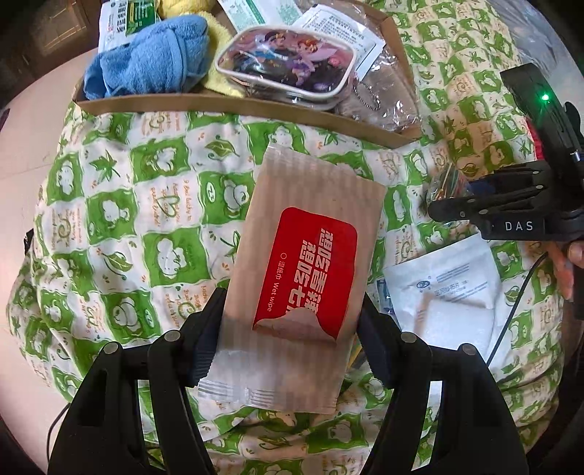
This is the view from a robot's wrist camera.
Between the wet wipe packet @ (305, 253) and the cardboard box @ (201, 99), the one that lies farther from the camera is the cardboard box.
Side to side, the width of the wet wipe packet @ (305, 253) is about 6 centimetres.
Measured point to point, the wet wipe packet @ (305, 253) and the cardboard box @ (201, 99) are 13 centimetres apart.
